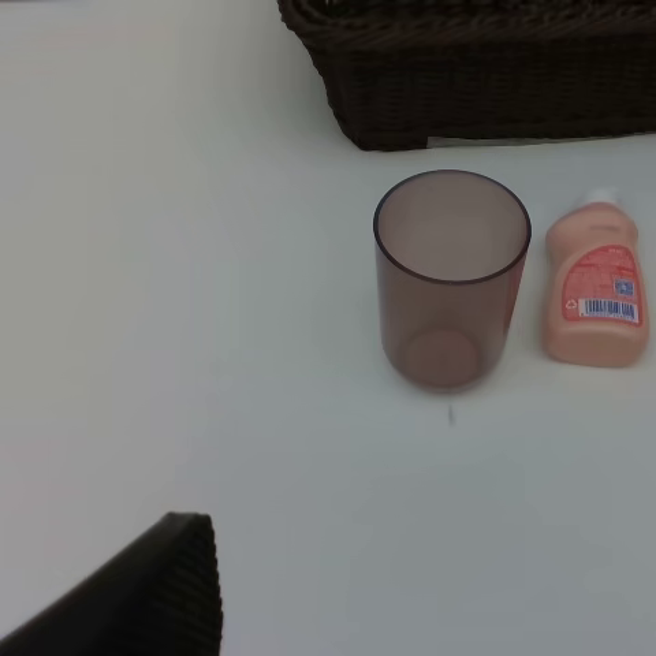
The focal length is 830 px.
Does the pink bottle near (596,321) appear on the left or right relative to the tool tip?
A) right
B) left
A)
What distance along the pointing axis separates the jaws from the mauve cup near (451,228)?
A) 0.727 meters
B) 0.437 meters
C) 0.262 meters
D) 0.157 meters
C)
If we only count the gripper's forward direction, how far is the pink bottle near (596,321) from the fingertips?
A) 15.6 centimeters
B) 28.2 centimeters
B)
